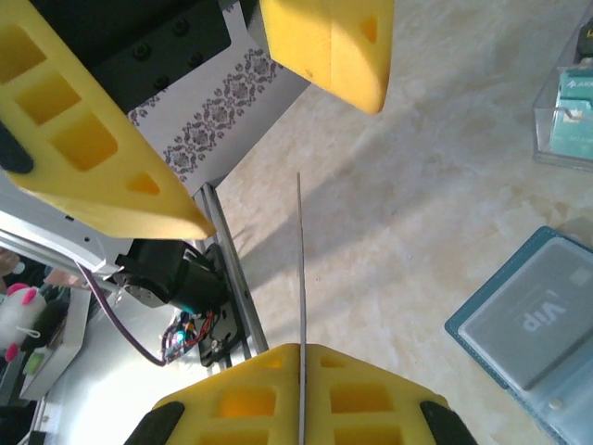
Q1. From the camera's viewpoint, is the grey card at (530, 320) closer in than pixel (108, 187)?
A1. No

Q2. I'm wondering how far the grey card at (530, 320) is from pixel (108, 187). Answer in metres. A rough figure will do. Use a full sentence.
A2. distance from pixel (108, 187) to the grey card at (530, 320) is roughly 0.26 m

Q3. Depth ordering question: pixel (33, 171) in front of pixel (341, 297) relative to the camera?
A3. Yes

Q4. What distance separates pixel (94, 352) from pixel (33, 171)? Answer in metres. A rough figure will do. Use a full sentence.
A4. The estimated distance from pixel (33, 171) to pixel (94, 352) is 0.77 m.

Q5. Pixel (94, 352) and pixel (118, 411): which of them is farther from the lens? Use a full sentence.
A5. Measured from the camera, the farther of pixel (94, 352) and pixel (118, 411) is pixel (94, 352).

